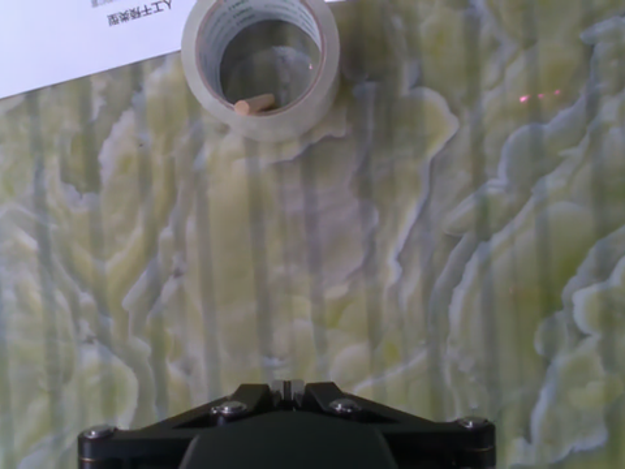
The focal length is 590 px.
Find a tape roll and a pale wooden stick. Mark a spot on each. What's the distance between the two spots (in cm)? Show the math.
Tape roll: pixel (205, 57), depth ≈ 38.3 cm
Pale wooden stick: pixel (262, 99), depth ≈ 40.1 cm
Gap across the image ≈ 4.3 cm
Depth gap = 40.1 − 38.3 = 1.8 cm
Total distance = √(gap across the image² + depth gap²) = √(4.3² + 1.8²) = 4.7 cm
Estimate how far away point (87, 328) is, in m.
0.44
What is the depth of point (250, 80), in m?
0.42
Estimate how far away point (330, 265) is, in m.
0.42
